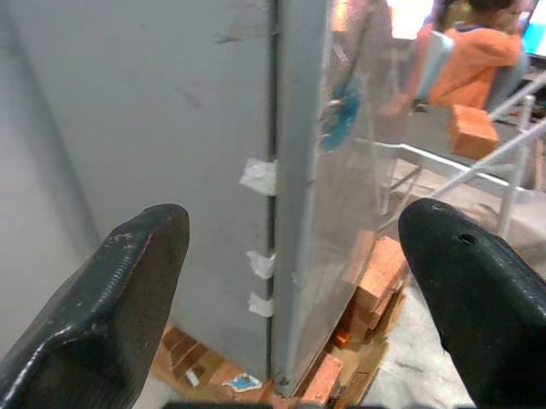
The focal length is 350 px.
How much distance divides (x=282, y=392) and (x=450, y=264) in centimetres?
58.4

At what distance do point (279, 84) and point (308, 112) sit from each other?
1.20 inches

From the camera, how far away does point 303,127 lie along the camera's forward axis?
275mm

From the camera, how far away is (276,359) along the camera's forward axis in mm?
520

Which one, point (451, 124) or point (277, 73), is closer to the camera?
point (277, 73)

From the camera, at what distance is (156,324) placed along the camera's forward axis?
76 millimetres

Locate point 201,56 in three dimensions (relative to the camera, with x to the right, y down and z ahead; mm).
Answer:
(-61, -123, 286)

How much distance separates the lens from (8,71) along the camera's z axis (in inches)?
19.28

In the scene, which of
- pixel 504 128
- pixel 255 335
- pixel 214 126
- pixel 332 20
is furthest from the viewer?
pixel 504 128

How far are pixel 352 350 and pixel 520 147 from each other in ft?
2.021

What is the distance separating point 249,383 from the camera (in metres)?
0.607

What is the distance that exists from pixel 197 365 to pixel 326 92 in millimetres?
741

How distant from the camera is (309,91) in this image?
0.837 feet

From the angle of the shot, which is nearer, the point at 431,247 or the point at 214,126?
the point at 431,247

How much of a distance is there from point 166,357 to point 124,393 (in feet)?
2.432

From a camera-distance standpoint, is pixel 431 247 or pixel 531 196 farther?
pixel 531 196

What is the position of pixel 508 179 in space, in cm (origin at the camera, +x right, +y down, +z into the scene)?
(55.7, -6.1, 82.0)

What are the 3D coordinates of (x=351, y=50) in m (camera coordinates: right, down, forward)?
(0.059, -0.119, 0.266)

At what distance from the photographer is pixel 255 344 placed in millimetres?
523

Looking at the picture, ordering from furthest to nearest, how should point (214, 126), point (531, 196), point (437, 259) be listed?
point (531, 196) > point (214, 126) > point (437, 259)

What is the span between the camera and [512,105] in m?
1.050

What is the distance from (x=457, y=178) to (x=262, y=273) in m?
0.673

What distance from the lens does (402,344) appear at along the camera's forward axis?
0.895 meters
